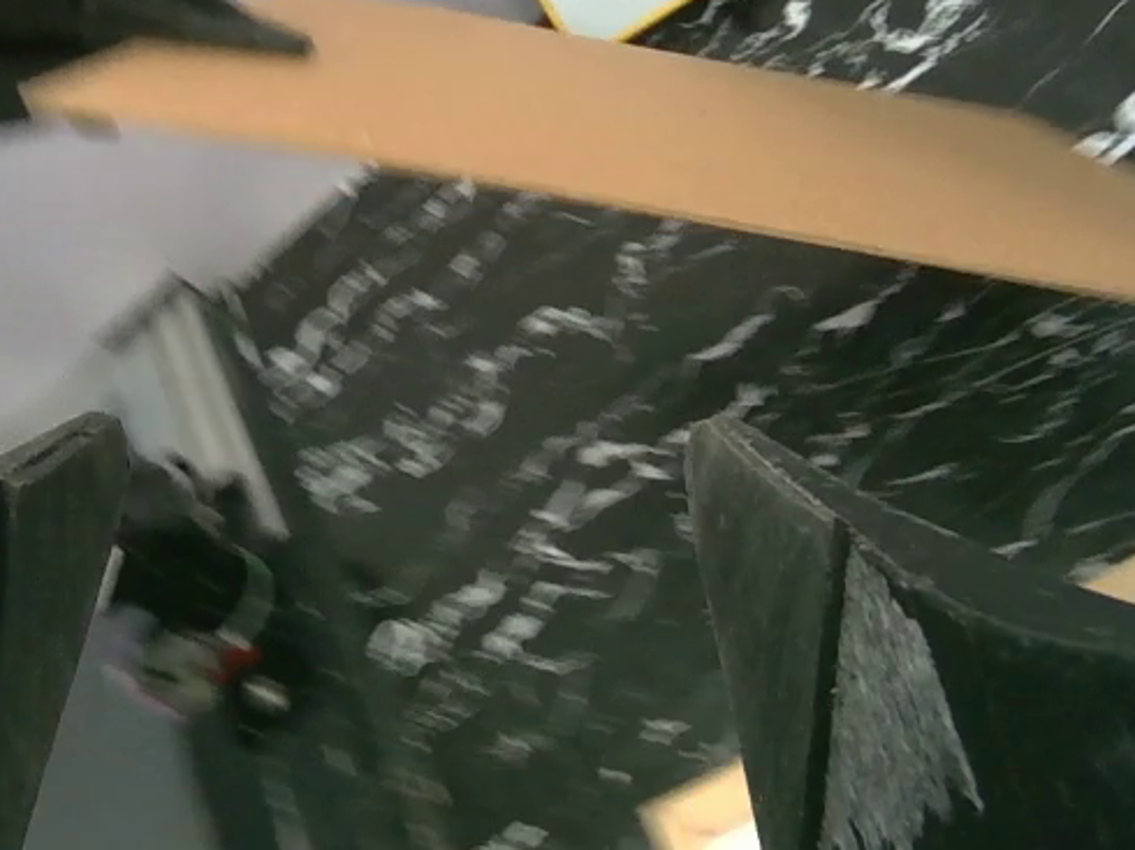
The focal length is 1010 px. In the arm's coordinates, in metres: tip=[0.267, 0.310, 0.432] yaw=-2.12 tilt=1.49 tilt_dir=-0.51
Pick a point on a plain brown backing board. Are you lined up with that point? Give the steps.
Plain brown backing board: pixel (441, 93)
Going straight down, the gripper lands at: (903, 807)
Offset right in the image ≈ -0.046 m
Offset up in the image ≈ 0.186 m
Image right, in the arm's axes = (cos(yaw), sin(yaw)) = (cos(-2.12), sin(-2.12)) = (-0.522, -0.853)
Image up, in the arm's axes = (-sin(yaw), cos(yaw)) = (0.853, -0.522)
Move = offset right · image right + offset up · image up = -0.046 · (-0.522, -0.853) + 0.186 · (0.853, -0.522) = (0.183, -0.058) m
New position = tip + move = (0.267, 0.310) + (0.183, -0.058) = (0.450, 0.252) m
Length of the move = √(0.183² + (-0.058)²) = 0.192 m
Lined up (within 0.02 m)? 0.192 ≥ 0.02, so no
